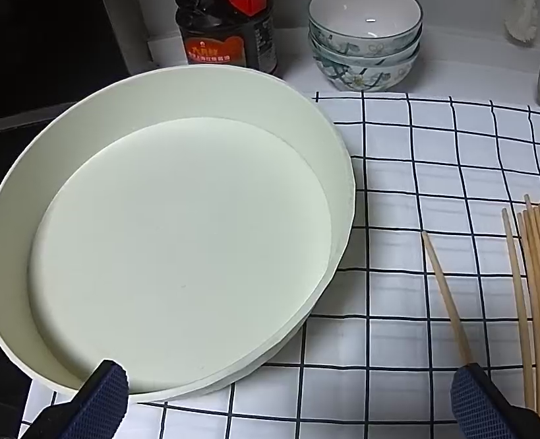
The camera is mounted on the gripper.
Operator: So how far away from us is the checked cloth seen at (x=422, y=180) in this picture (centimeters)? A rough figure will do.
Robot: Measured from the camera, the checked cloth seen at (x=422, y=180) is 36 cm away.
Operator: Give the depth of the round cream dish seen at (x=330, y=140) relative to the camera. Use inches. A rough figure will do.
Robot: The estimated depth of the round cream dish seen at (x=330, y=140) from the camera is 11 in.
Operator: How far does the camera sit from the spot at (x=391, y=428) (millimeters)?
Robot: The spot at (x=391, y=428) lies at roughly 240 mm from the camera.
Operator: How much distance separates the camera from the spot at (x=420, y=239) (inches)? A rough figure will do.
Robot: The spot at (x=420, y=239) lies at roughly 13 in from the camera.
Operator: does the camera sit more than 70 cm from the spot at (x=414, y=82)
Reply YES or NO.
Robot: NO
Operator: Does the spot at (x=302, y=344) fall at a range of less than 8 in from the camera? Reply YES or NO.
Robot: NO
